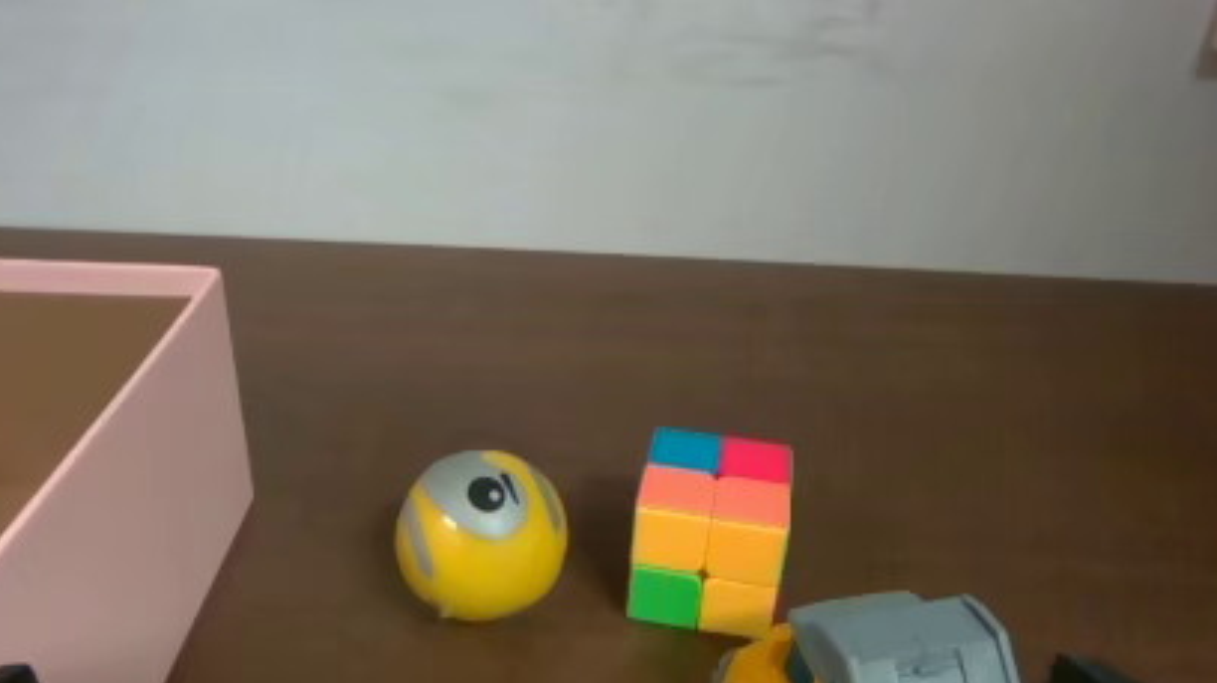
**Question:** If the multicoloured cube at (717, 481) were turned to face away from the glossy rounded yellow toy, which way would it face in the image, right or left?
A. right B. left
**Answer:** A

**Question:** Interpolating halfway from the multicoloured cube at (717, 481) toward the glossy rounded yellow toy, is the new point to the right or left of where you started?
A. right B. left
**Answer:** B

